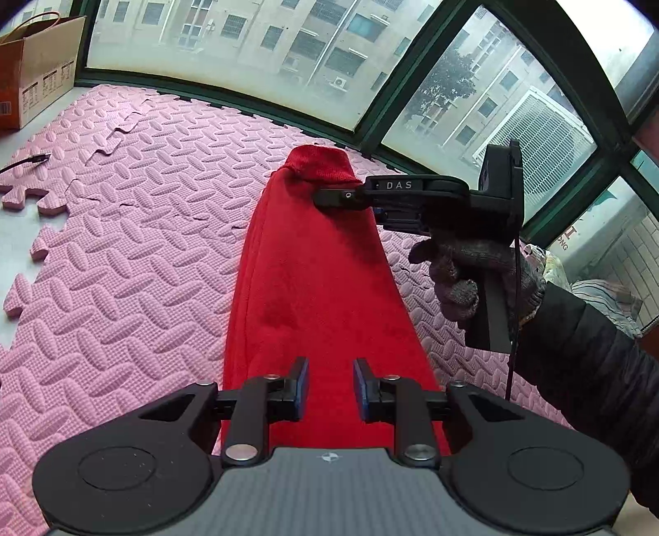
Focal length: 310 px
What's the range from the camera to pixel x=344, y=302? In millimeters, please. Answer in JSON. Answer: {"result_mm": 235}
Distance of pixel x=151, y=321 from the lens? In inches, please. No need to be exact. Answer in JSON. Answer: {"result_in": 7}
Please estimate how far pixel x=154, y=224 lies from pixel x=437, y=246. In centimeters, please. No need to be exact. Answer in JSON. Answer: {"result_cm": 25}
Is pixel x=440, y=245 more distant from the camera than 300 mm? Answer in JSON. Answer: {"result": false}
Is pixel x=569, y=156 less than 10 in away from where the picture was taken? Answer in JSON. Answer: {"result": false}
